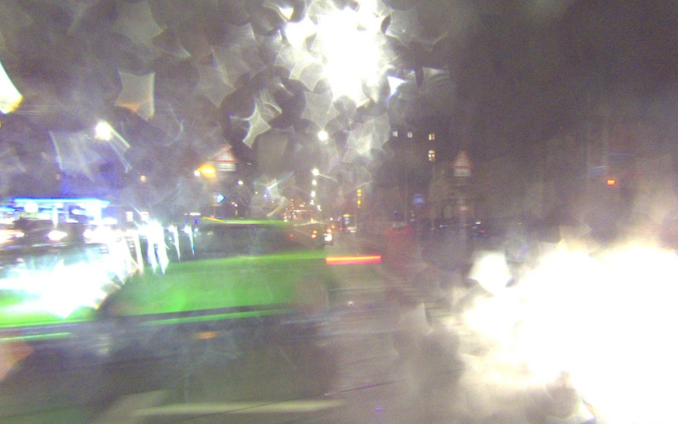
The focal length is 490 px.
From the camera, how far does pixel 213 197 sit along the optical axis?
68.3 ft

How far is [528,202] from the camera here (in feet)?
116

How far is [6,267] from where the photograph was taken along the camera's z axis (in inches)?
545

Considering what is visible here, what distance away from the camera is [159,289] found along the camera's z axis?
17.6 feet

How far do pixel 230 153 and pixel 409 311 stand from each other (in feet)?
37.7

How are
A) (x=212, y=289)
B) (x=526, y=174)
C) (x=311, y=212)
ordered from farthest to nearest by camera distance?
1. (x=526, y=174)
2. (x=311, y=212)
3. (x=212, y=289)

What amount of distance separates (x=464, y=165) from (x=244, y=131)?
9.62m

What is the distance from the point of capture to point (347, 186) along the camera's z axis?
217ft

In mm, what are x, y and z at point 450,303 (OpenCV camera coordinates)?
(1774, 1394, 7689)

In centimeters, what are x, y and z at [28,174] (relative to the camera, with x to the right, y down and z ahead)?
(-4521, -516, 7281)

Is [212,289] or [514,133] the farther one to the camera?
[514,133]

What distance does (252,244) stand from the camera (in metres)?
6.26

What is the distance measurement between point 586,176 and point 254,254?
1060 inches

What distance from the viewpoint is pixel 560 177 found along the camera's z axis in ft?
109

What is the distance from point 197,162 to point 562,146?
21925 millimetres

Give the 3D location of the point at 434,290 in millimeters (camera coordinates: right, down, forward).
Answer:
(1812, 1436, 9163)

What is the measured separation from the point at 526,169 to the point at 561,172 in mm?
2739

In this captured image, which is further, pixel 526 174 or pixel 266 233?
pixel 526 174

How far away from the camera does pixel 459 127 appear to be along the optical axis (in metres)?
50.6

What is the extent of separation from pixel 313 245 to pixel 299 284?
0.51 meters

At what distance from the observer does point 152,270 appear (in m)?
5.35

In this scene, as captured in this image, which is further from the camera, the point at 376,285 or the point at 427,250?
the point at 427,250

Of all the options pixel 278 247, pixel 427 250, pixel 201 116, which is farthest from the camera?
pixel 427 250
